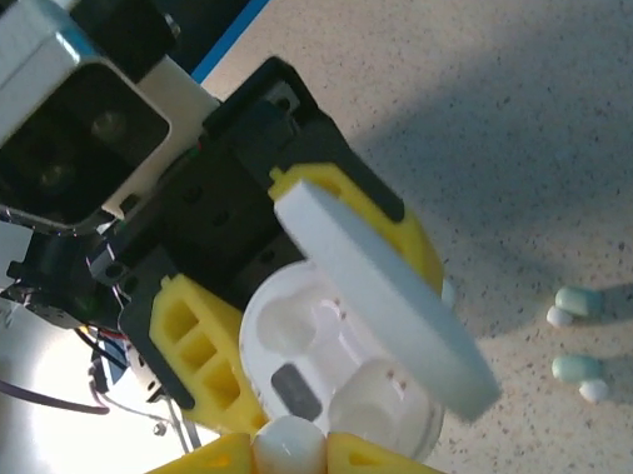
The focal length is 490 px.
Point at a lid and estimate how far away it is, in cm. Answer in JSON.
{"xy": [379, 287], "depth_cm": 8.6}
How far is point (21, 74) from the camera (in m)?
0.098
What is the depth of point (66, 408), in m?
0.358
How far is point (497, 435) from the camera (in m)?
0.264
